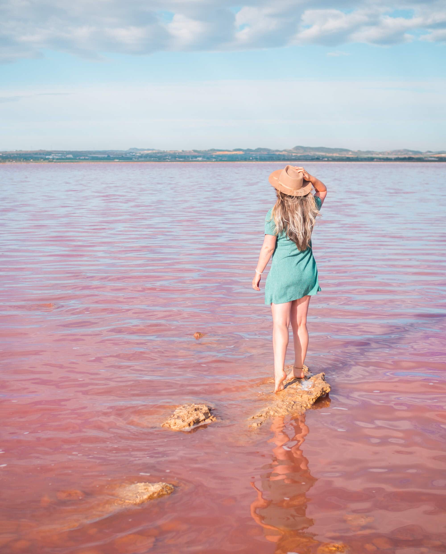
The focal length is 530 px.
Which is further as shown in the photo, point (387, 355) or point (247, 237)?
point (247, 237)

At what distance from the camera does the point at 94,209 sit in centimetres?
2116

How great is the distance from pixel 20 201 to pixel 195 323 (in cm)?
2013

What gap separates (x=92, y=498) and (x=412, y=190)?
31653 mm

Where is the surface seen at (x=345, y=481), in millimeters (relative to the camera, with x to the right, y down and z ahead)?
(801, 1340, 3479)

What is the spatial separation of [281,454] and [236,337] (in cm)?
275

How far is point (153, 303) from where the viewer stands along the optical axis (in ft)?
25.9

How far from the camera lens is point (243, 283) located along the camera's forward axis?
913 centimetres

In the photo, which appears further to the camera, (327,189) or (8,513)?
(327,189)

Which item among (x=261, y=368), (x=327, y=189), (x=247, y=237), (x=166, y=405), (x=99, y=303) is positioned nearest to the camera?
(x=166, y=405)

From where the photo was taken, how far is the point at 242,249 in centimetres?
1213

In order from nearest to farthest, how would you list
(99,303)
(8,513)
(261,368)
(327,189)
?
1. (8,513)
2. (261,368)
3. (99,303)
4. (327,189)

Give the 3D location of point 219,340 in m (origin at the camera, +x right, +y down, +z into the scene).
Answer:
(-0.05, 0.77, 6.39)

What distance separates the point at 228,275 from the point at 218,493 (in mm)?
6446

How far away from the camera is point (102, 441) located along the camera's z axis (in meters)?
3.99

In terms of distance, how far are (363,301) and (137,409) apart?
452 cm

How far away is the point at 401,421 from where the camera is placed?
434 cm

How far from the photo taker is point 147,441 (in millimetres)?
3988

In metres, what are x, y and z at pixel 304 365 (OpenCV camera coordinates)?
(0.80, 0.88, 5.25)

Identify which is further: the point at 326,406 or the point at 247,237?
the point at 247,237

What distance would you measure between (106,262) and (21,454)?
7.06 m

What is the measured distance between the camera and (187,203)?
23750 millimetres

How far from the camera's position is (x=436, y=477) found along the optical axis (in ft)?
11.6
